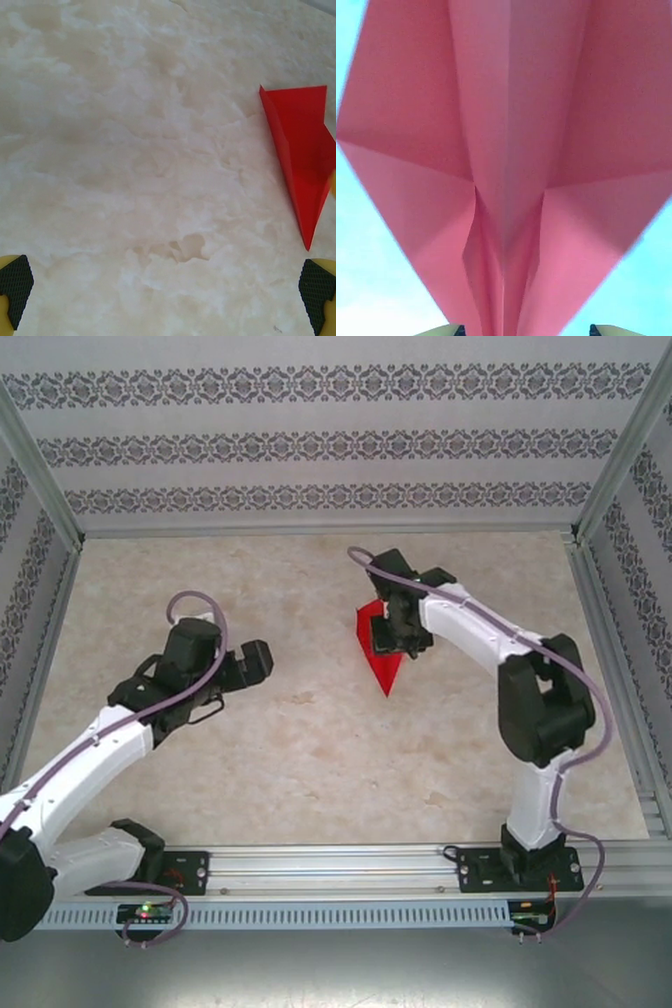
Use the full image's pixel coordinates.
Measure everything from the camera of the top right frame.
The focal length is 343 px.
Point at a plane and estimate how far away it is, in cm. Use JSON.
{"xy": [509, 174], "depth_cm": 11.0}
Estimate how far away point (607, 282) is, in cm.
14.6
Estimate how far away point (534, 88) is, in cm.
10.2
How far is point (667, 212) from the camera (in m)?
0.14
